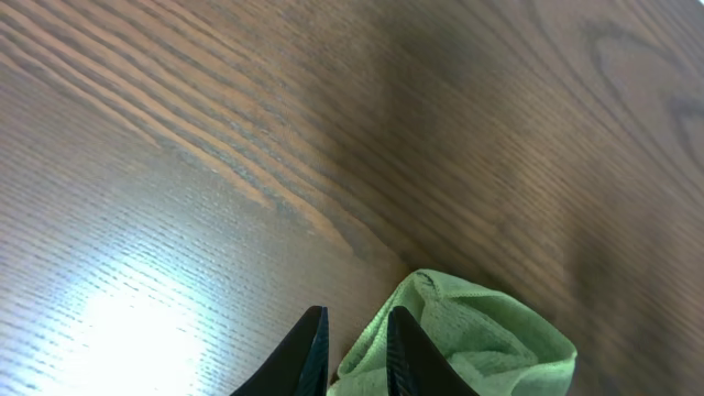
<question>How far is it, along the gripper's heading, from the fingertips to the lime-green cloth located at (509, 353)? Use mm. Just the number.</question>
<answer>106</answer>
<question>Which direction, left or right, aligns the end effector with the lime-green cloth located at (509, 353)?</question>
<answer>right</answer>
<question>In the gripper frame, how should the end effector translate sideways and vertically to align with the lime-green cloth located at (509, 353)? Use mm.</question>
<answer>right 110, down 136</answer>
